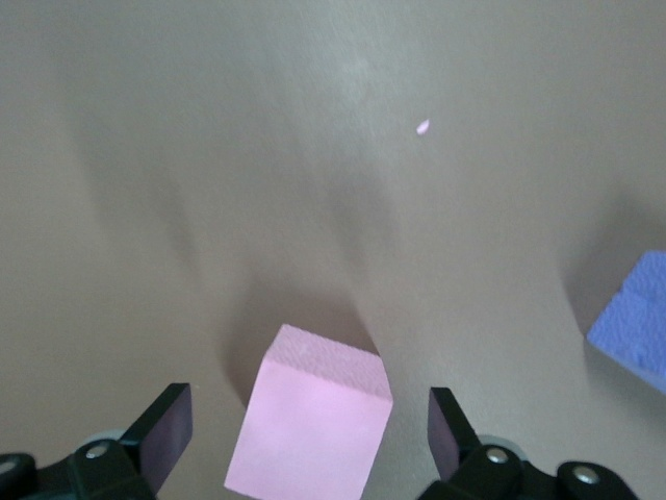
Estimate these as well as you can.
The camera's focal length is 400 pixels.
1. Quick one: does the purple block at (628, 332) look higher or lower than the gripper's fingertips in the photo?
higher
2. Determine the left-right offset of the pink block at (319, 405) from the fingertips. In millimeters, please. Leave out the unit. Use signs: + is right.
+3
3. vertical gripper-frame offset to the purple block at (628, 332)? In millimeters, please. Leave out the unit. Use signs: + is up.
+20
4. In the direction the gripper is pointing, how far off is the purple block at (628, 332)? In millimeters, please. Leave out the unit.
38
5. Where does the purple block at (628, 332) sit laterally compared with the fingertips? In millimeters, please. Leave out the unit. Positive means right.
+156
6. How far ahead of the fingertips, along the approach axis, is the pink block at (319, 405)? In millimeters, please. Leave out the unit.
8
